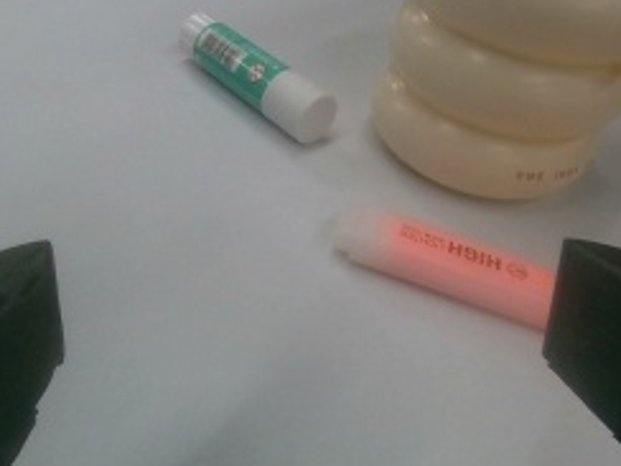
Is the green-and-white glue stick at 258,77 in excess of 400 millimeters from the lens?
No.

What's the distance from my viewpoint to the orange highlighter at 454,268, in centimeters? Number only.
20.0

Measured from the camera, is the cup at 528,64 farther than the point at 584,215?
No.

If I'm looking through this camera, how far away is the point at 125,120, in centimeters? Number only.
24.8

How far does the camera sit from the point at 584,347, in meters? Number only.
0.089

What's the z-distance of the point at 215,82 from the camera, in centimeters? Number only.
28.4

